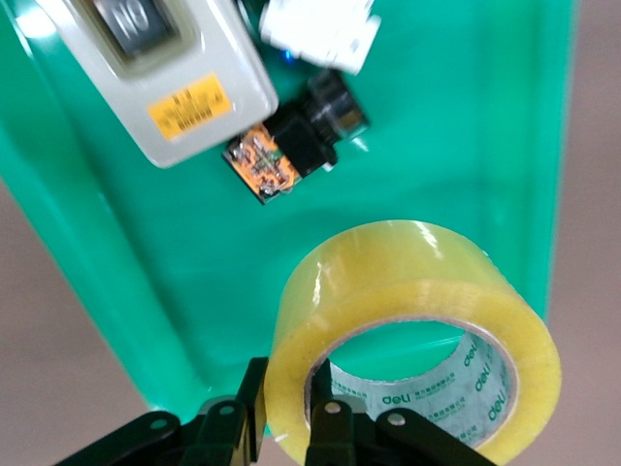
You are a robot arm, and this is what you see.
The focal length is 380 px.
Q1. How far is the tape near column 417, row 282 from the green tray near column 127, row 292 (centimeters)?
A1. 17.6

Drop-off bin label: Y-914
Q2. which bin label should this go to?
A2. It should go to bin Y-914.

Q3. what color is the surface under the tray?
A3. It's a plain brownish-grey surface.

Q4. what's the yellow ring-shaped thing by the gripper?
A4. It's a roll of clear yellowish packing tape.

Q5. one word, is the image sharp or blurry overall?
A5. Blurry

